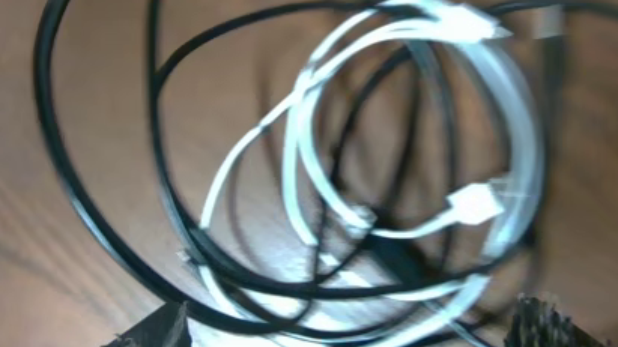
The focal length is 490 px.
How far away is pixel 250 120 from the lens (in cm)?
24.0

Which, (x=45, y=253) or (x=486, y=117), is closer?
(x=486, y=117)

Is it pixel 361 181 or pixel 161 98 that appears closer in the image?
pixel 361 181

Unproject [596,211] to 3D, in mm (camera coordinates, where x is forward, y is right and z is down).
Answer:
(186, 114, 15)

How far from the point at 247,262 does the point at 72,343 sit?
4.45 inches

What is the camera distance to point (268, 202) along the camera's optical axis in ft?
0.769

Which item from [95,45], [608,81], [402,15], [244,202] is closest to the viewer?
[608,81]

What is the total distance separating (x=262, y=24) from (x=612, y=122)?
162 mm

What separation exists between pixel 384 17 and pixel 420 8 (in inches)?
0.68

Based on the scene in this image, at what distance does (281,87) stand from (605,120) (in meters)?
0.141

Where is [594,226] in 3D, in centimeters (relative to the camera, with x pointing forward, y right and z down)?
(18.6, 11.4, 2.1)

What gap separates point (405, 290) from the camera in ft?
0.689

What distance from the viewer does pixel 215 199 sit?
0.801 ft

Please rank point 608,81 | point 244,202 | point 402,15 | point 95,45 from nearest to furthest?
point 608,81, point 402,15, point 244,202, point 95,45

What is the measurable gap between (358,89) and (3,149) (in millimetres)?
213

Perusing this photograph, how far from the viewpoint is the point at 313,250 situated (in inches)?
8.87

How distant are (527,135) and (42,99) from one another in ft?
0.836

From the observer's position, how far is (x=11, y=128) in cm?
29.3

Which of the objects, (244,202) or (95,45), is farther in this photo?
(95,45)

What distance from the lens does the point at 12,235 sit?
0.943 feet

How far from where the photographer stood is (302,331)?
225 mm

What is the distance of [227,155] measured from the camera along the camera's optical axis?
0.243 meters

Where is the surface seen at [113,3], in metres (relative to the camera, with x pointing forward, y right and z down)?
(0.273, -0.106, -0.093)
